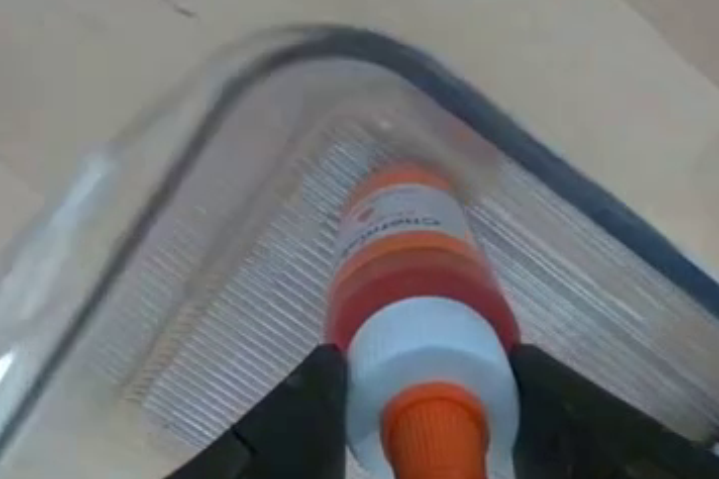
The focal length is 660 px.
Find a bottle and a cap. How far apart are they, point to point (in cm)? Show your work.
Bottle: at (423, 330), depth ≈ 9.6 cm
Cap: at (433, 419), depth ≈ 8.7 cm
Offset in the image plane ≈ 1.1 cm
Depth offset = 9.6 - 8.7 = 0.9 cm
Straight-line distance = √(offset in the image plane² + depth offset²) = √(1.1² + 0.9²) = 1.4 cm
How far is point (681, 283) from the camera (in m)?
0.192
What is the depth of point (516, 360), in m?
0.097
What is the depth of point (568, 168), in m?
0.182
